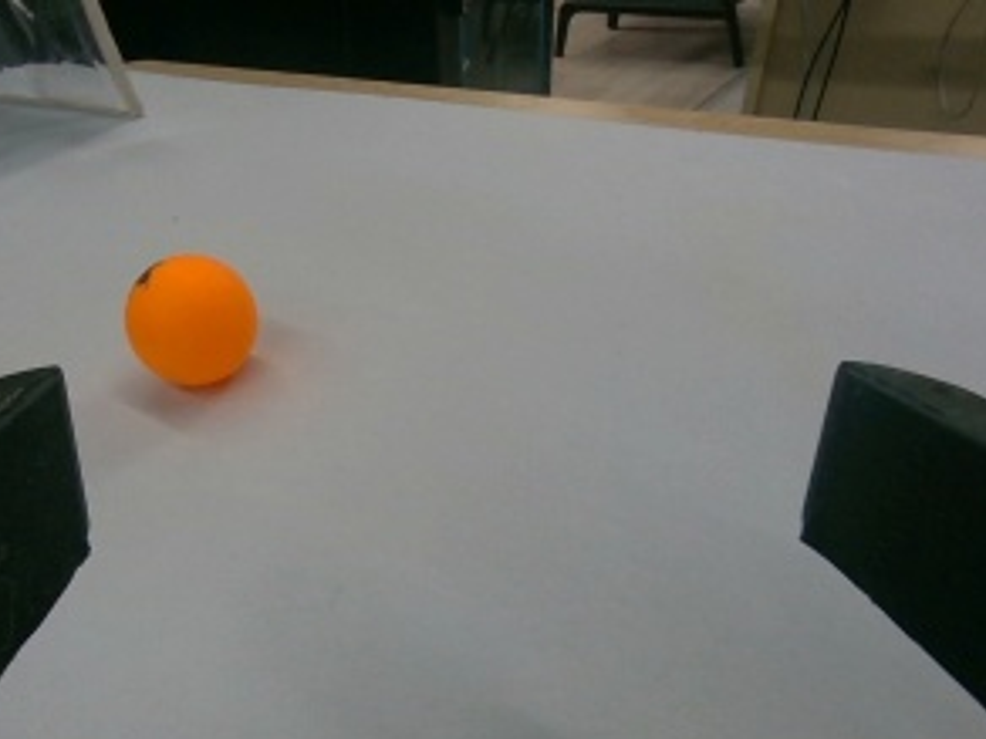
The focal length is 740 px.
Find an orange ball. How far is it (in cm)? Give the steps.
Pixel: (190, 312)
Edges: (190, 254), (190, 386)
Size in the image = 386 − 254 = 132 px
Real size ≈ 4.0 cm
Depth = focal length × real size ÷ size in the image = 740 × 4.0 ÷ 132 = 22.4 cm
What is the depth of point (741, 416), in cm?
19.9
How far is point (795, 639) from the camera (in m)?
0.144
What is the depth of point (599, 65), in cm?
243.0
